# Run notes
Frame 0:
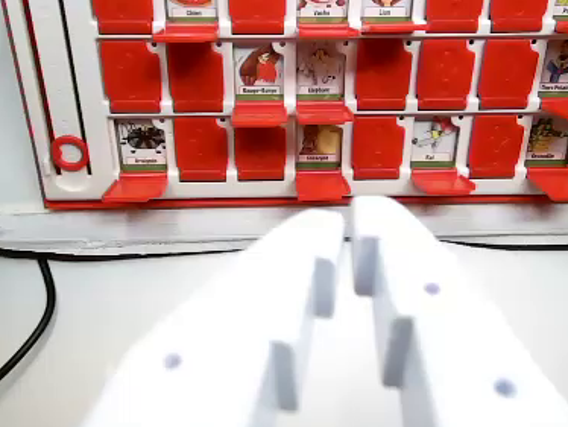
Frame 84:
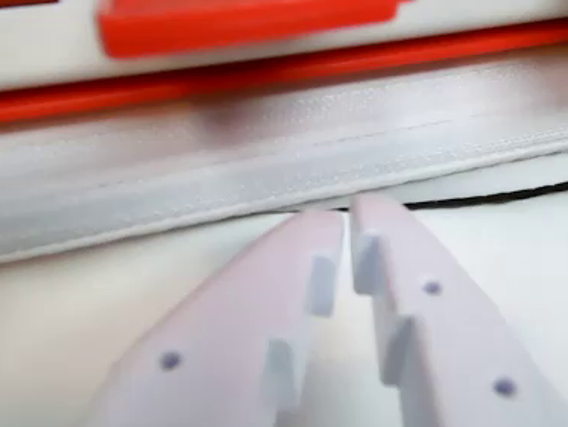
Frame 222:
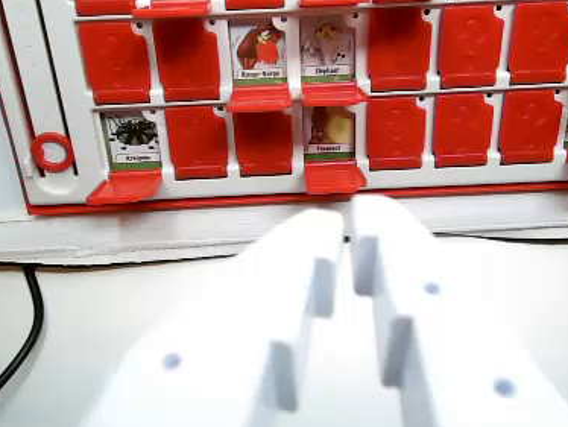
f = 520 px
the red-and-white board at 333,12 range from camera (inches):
9
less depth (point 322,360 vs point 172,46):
point 172,46
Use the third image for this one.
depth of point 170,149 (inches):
10
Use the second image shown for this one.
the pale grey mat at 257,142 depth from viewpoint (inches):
3
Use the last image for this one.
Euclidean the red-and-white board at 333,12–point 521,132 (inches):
4
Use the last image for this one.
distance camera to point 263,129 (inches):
10
